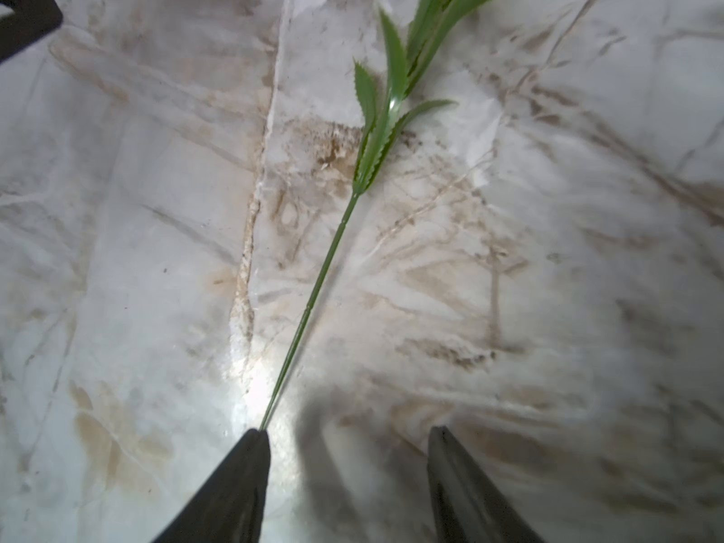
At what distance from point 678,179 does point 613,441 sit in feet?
0.27

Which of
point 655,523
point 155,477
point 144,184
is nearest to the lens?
point 655,523

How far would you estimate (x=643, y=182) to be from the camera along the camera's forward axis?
0.11 m

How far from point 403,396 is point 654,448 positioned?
0.07 metres

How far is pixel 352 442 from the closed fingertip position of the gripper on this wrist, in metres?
0.01

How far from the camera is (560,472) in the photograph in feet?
0.32

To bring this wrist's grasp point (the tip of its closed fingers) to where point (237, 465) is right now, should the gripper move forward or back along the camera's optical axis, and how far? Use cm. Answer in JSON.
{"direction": "back", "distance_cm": 2.0}

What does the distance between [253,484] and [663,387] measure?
124mm

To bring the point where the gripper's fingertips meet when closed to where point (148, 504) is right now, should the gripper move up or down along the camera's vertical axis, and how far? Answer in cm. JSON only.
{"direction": "down", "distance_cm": 3.4}

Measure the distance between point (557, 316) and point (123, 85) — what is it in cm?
22.5

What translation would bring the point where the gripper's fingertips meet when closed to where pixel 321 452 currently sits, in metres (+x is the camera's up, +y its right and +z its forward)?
(-0.010, -0.011, 0.014)

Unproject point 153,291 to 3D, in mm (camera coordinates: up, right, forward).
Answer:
(-8, -93, 131)

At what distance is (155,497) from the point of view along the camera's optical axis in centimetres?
11.5

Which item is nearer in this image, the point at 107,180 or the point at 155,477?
the point at 155,477

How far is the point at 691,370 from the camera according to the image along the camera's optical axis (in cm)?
9.7

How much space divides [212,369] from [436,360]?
8.8 centimetres

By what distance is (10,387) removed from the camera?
0.440 ft

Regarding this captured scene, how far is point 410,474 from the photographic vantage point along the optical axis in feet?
0.34

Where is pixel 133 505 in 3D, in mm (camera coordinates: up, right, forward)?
(-86, -90, 116)

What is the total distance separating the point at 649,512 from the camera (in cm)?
9.3

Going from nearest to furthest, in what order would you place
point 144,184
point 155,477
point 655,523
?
point 655,523, point 155,477, point 144,184

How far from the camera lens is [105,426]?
0.12 meters

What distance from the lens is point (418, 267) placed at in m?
0.12

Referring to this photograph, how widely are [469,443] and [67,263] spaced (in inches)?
7.51

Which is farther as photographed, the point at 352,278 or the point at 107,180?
the point at 107,180

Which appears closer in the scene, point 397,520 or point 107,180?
point 397,520

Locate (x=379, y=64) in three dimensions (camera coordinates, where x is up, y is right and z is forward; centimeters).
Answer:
(8.4, 0.7, 13.3)
